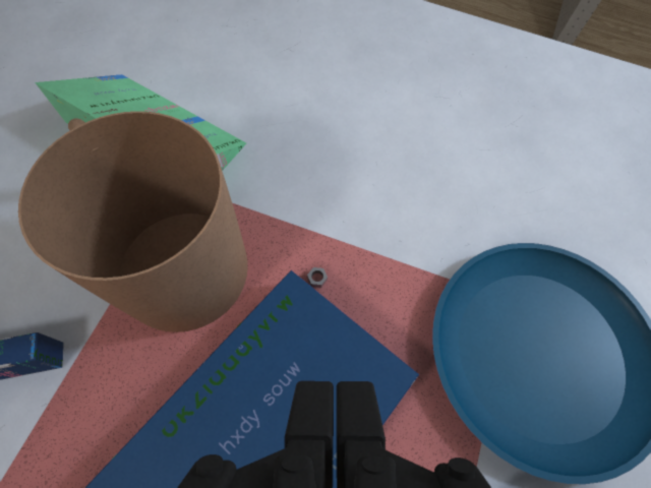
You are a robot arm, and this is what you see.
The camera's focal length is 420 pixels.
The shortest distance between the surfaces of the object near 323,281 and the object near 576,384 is 0.079m.
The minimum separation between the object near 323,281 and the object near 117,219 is 0.044m.
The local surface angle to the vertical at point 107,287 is 0 degrees.
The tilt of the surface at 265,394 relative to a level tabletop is 0 degrees.
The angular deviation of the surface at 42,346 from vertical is 0 degrees.
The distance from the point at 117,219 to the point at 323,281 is 0.149m.
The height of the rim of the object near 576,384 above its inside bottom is 0.012m.
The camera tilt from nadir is 25 degrees.
